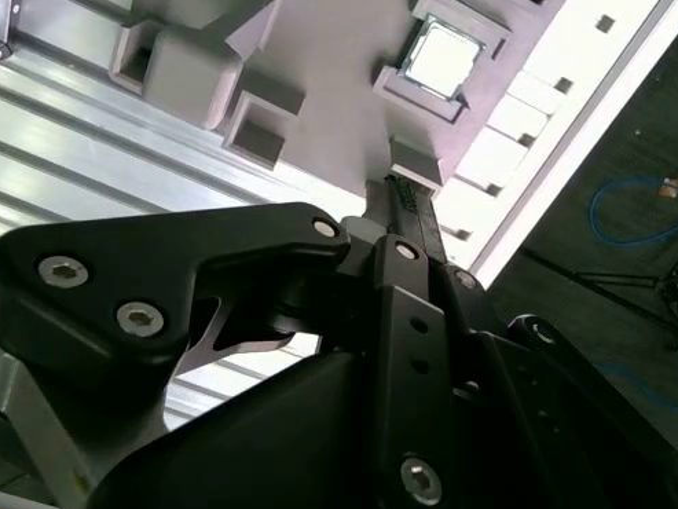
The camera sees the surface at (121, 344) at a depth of 7.1 centimetres.
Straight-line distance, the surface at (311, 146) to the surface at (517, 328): 25.3 centimetres.
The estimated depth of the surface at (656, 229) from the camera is 130.8 centimetres.
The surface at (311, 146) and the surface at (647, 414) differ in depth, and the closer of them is the surface at (311, 146).
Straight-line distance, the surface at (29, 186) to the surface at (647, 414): 180.9 centimetres.
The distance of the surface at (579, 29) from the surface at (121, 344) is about 32.4 centimetres.
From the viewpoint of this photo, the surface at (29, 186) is 38.7 centimetres away.
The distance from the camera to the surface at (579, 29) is 30.9 centimetres.
